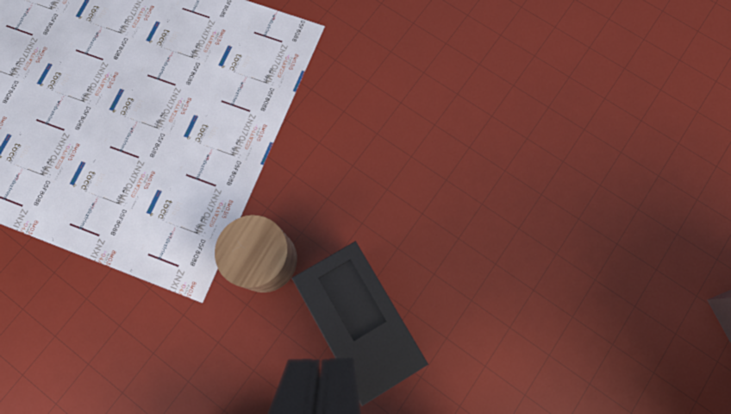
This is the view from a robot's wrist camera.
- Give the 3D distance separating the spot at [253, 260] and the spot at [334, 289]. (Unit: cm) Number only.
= 5.3
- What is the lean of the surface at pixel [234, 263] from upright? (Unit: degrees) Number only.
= 90
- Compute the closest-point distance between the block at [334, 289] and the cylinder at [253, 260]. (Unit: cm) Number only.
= 1.1
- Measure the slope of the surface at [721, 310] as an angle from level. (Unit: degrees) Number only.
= 90
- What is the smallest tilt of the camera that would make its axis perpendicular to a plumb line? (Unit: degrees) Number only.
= 76
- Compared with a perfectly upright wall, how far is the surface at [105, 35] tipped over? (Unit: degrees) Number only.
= 90
